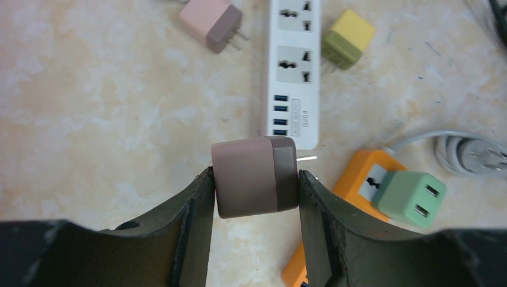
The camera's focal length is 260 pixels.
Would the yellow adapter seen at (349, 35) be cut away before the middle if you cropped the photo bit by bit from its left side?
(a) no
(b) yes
(a)
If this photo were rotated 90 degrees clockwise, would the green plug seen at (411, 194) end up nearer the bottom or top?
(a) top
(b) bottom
(b)
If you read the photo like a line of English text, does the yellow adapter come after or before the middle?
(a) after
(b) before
(a)
